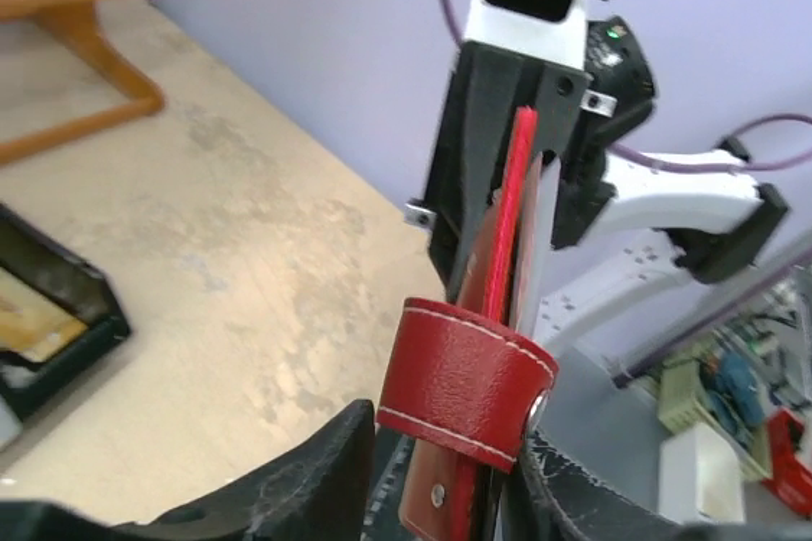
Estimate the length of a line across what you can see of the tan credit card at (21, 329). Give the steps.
Physical size ≈ 5.5 cm
Endpoints: (8, 350), (44, 297)
Apparent size = √((44 - 8)² + (350 - 297)²) = 64 px
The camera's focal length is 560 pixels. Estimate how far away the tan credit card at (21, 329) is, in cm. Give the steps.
Depth = focal length · physical size / apparent size = 560 · 5.5 / 64 = 48.1 cm
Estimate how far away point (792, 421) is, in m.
2.917
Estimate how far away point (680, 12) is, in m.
0.681
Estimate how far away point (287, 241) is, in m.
0.737
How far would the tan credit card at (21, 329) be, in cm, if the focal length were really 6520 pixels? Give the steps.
Depth = focal length · physical size / apparent size = 6520 · 5.5 / 64 = 560.3 cm
